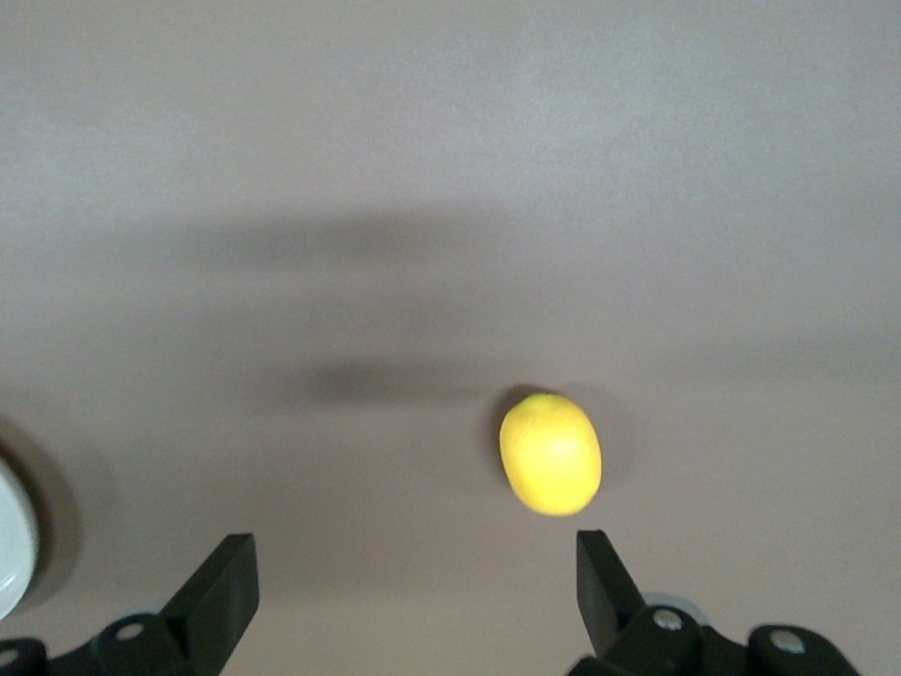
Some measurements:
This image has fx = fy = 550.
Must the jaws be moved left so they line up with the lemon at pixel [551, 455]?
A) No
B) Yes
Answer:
A)
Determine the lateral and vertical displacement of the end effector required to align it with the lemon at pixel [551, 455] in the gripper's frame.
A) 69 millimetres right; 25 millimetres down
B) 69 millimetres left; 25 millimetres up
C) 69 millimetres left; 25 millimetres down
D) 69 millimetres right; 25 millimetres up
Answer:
A)
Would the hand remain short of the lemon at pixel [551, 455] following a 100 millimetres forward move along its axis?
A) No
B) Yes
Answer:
B)
